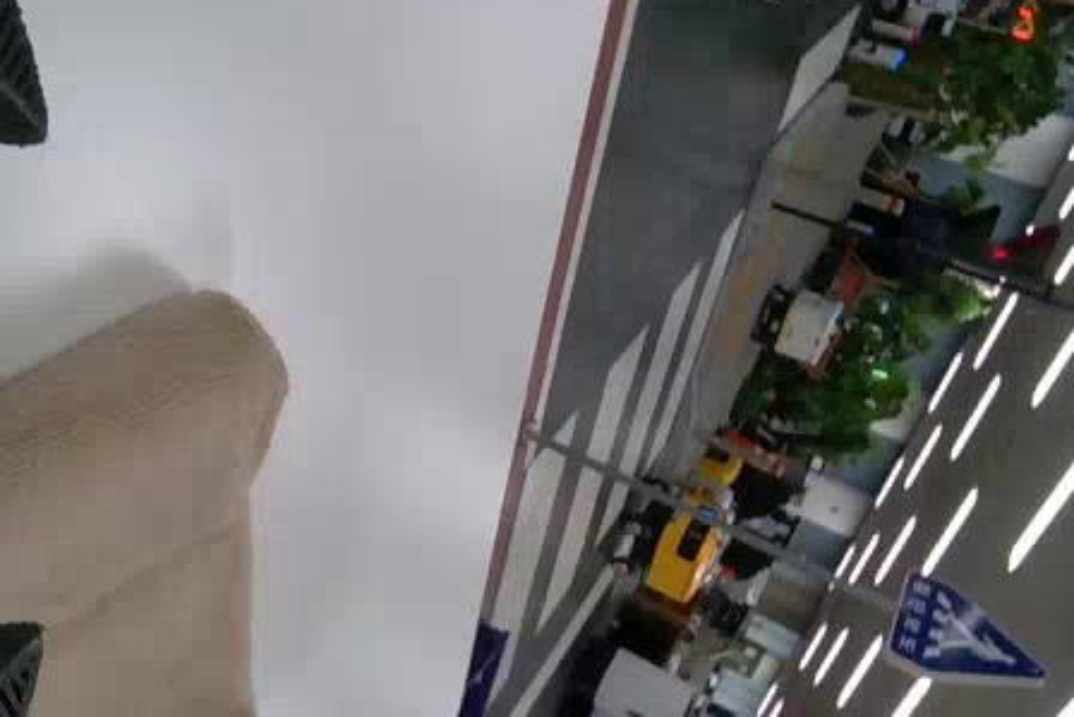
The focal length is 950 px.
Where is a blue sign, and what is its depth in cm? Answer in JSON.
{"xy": [940, 641], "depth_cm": 313.0}
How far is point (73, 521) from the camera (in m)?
0.297
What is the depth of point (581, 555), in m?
6.434
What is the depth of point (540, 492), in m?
4.734
